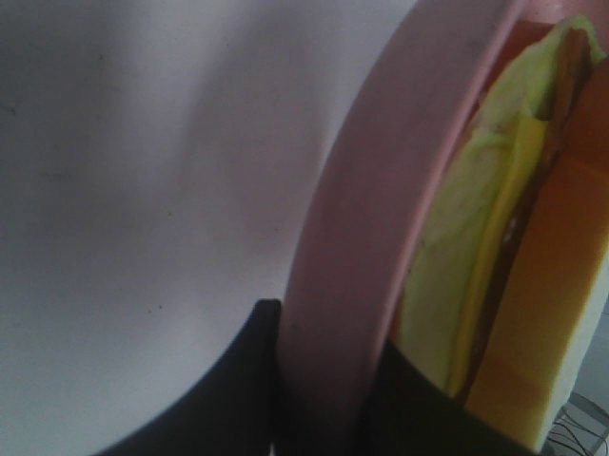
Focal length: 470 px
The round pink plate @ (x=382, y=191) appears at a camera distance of 7 centimeters.
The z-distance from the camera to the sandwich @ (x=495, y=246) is 13 centimeters.
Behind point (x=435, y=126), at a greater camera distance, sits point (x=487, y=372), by 6 centimeters.
